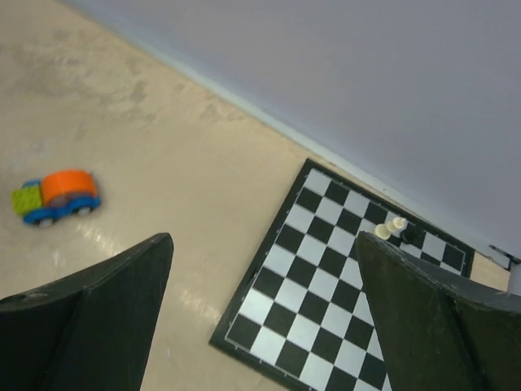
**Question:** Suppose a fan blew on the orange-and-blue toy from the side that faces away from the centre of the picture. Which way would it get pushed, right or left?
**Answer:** Right.

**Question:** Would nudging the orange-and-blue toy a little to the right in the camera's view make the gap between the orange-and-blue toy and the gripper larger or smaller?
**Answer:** Smaller.

